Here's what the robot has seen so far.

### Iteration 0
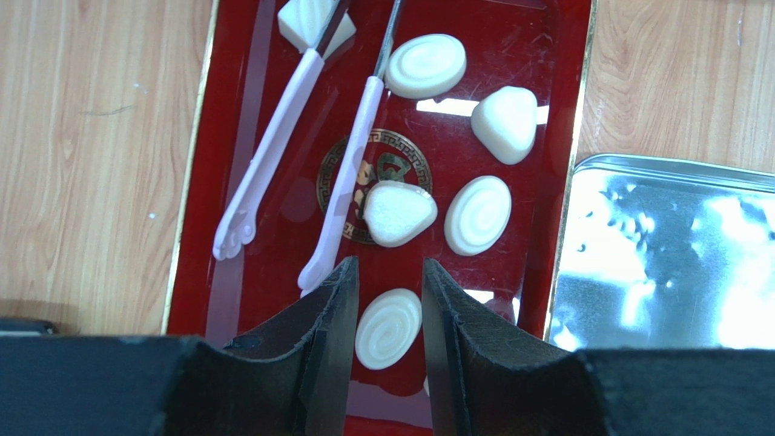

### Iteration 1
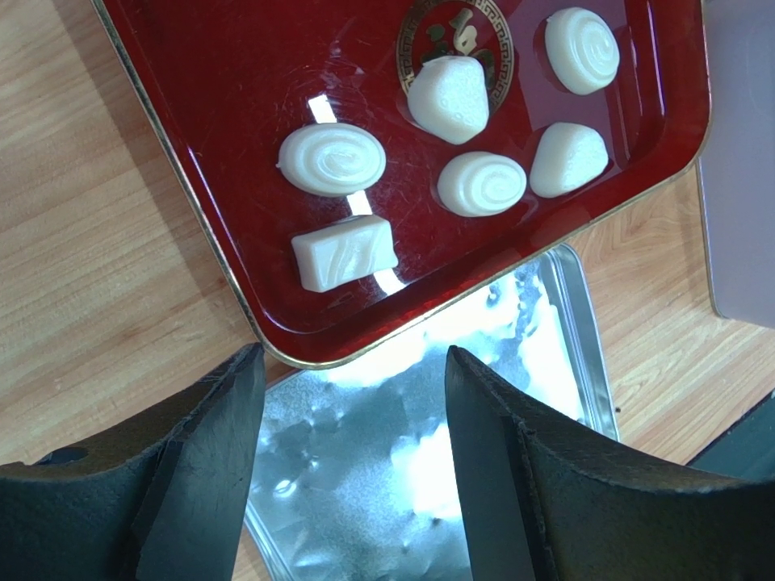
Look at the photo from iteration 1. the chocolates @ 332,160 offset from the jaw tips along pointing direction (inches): 2.8
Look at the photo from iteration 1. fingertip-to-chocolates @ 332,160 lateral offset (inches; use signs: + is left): +0.3
